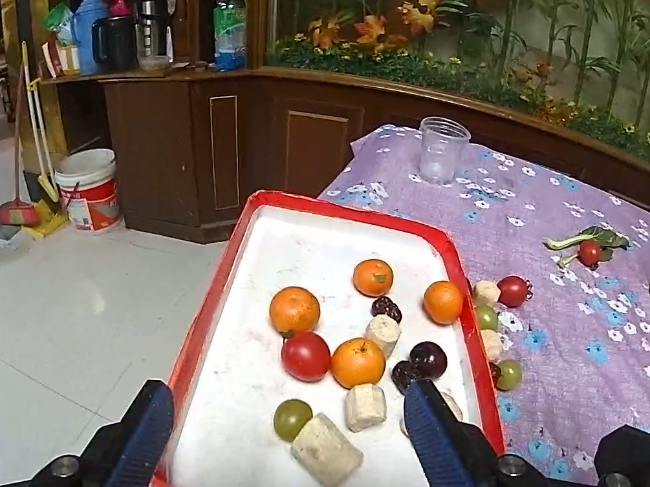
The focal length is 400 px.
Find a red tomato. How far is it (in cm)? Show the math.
Pixel: (305, 356)
Edge pixels: (297, 333), (314, 383)
Apparent size = √((314 − 297)² + (383 − 333)²) = 53 px
True size ≈ 3.4 cm
Depth = focal length × true size ÷ apparent size = 400 × 3.4 ÷ 53 = 25.7 cm
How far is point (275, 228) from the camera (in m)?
0.397
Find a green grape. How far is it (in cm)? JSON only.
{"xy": [292, 420], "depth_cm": 22.0}
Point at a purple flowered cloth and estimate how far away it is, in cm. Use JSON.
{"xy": [599, 323], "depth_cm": 33.2}
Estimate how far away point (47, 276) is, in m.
1.499
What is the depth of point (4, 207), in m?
1.771
